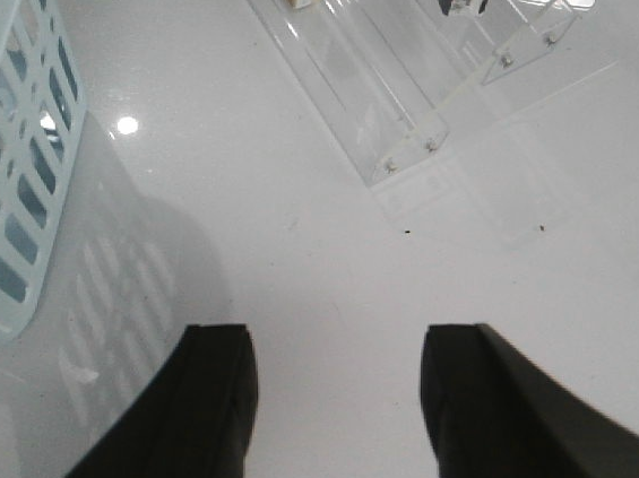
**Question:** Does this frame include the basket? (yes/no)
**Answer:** Yes.

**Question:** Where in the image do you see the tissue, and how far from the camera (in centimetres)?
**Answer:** Not in frame.

